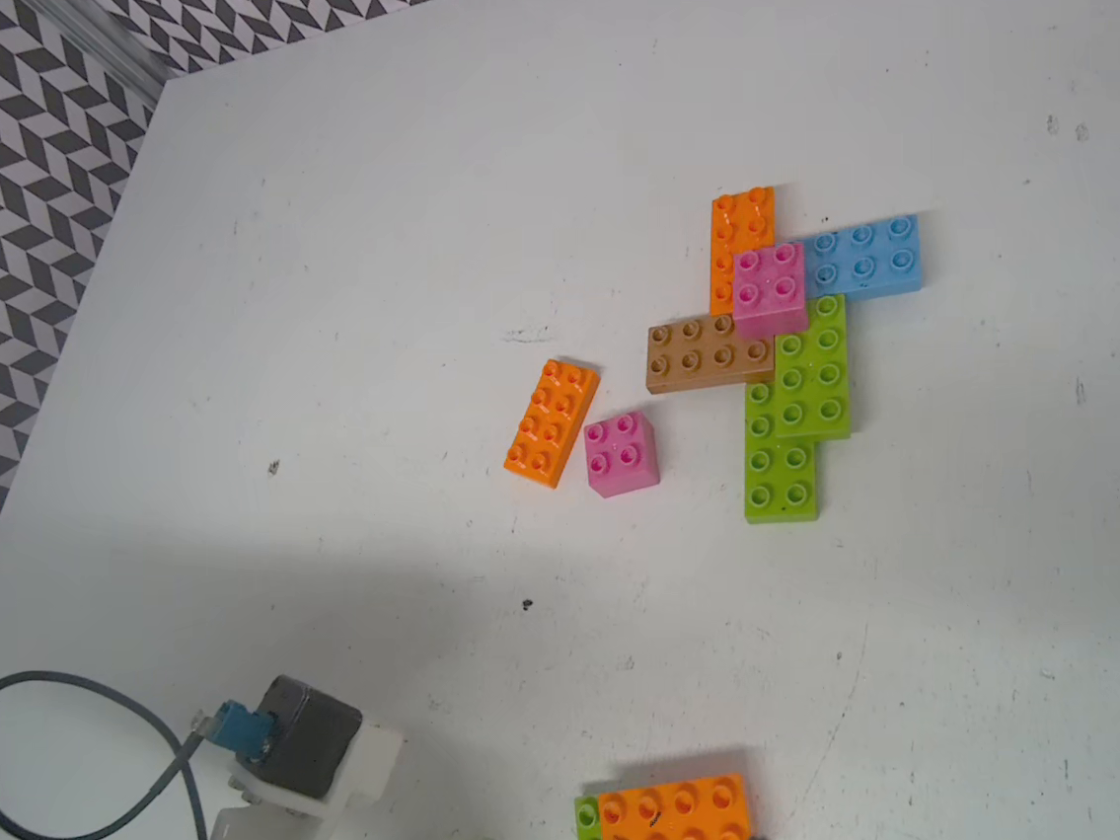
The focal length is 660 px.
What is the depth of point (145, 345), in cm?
52.5
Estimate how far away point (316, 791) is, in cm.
22.2
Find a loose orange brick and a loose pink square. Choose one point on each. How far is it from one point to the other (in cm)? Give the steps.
Loose orange brick: at (550, 421), depth ≈ 34.5 cm
Loose pink square: at (620, 452), depth ≈ 31.2 cm
Gap in the image plane ≈ 3.6 cm
Depth gap = 34.5 − 31.2 = 3.3 cm
Distance = √(gap in the image plane² + depth gap²) = √(3.6² + 3.3²) = 4.9 cm
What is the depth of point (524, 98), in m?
0.431
